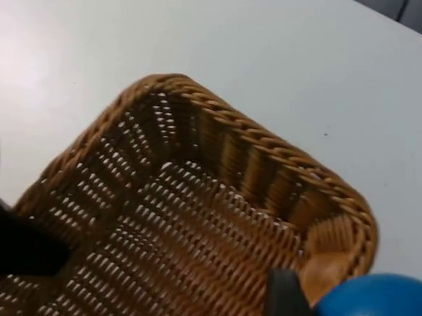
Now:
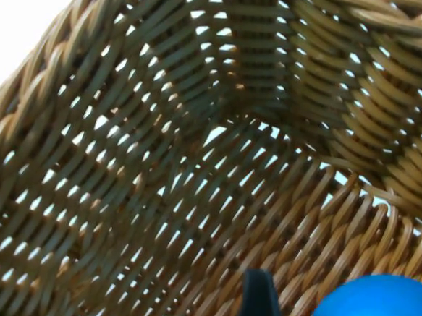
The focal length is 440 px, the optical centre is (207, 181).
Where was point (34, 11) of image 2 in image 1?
[58, 93]
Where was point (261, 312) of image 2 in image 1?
on the gripper
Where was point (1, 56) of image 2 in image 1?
[34, 118]
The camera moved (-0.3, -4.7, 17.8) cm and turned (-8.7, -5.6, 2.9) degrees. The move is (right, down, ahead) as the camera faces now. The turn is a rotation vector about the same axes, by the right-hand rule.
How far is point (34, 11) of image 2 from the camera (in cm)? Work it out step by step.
Match in image 1: (58, 93)
Lens distortion: small
Corrected for the turn = (58, 93) rotated by (8.7, 5.6, -2.9) degrees = (94, 31)
Parallax in x = 94 - 34 = 60 px
Pixels from centre = 94 - 207 = -113 px
Depth = (focal length × move right - pixels from centre × move ahead) / parallax = (440 × (-0.3) - (-113) × 17.8) / 60 = (-132 - (-2011.4)) / 60 = 1879.4 / 60 = 31.3 cm
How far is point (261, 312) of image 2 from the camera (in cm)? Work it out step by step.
Match in image 1: it moves with the camera, so can't triangulate
Estimated depth ≈ 9.2 cm
